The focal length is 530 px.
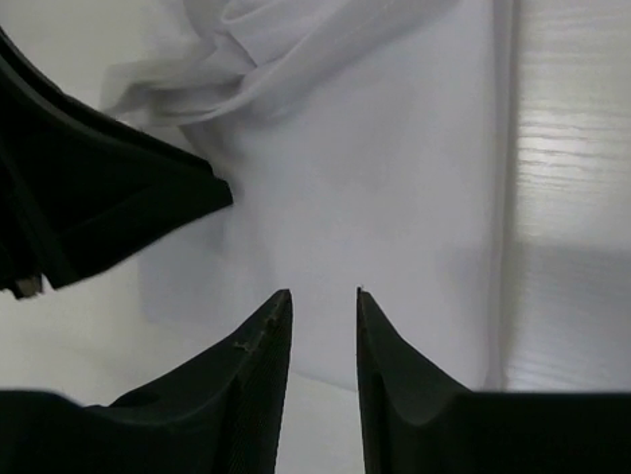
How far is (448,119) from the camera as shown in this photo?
0.692 feet

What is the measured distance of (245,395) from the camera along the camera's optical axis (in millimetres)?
88

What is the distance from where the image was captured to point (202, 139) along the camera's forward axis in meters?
0.296

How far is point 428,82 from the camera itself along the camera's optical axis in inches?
8.41

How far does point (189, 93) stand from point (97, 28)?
104mm

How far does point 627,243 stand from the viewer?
17.9cm

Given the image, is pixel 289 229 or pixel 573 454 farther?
pixel 289 229

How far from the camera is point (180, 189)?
0.240 meters

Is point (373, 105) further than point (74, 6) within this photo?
No

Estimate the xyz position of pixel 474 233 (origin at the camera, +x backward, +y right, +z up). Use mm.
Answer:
(-212, 65, 1)

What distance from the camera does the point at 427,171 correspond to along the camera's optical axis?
0.220m

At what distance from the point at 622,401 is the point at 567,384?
18.9cm

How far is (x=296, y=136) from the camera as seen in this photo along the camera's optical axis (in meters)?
0.257

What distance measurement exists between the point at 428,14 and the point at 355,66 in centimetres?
3.9

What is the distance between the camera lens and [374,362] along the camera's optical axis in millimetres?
94

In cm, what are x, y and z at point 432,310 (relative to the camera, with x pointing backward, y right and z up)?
(-22.8, 5.1, -3.2)

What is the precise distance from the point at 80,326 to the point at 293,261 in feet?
0.730

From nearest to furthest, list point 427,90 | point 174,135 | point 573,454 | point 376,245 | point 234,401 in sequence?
1. point 573,454
2. point 234,401
3. point 427,90
4. point 376,245
5. point 174,135

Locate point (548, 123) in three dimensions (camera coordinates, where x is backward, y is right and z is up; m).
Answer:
(-0.189, 0.085, 0.042)

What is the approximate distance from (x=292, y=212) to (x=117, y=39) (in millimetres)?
167

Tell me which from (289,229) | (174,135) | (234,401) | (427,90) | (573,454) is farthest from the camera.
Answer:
(174,135)

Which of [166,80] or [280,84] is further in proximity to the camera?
[166,80]
